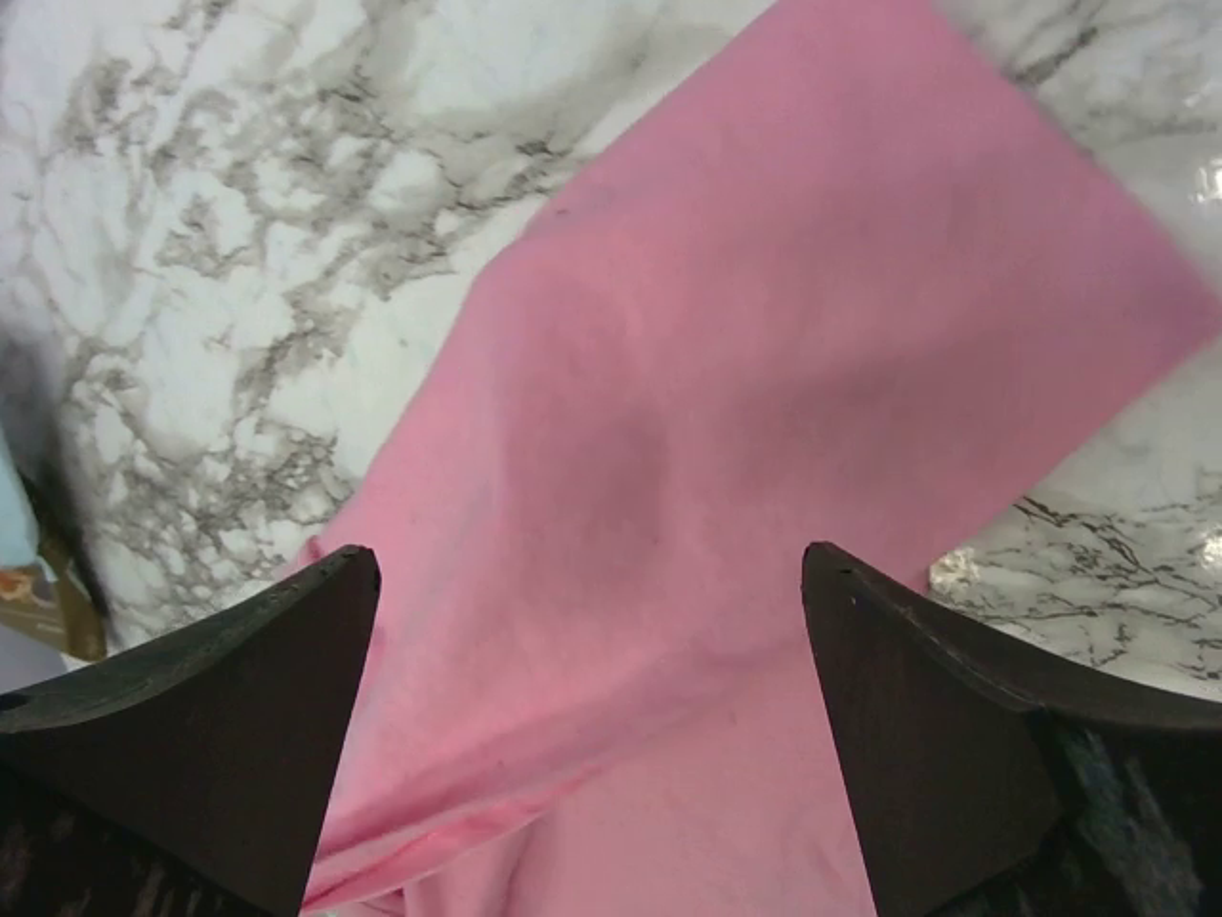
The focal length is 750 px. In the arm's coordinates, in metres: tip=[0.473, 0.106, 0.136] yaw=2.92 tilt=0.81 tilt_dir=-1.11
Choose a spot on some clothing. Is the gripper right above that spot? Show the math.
Clothing: at (842, 297)
Going straight down, the gripper lands at: (780, 447)
Gap right in the image ≈ 0.015 m
Gap up in the image ≈ 0.046 m
Image right, in the arm's axes = (cos(yaw), sin(yaw)) = (cos(2.92), sin(2.92)) = (-0.976, 0.220)
Image up, in the arm's axes = (-sin(yaw), cos(yaw)) = (-0.220, -0.976)
Move = gap right × image right + gap up × image up = 0.015 × (-0.976, 0.220) + 0.046 × (-0.220, -0.976) = (-0.025, -0.042) m
Goal = tip + move = (0.473, 0.106) + (-0.025, -0.042) = (0.448, 0.064) m
Distance to move = √((-0.025)² + (-0.042)²) = 0.049 m
Lined up (within 0.02 m)? 0.049 ≥ 0.02, so no
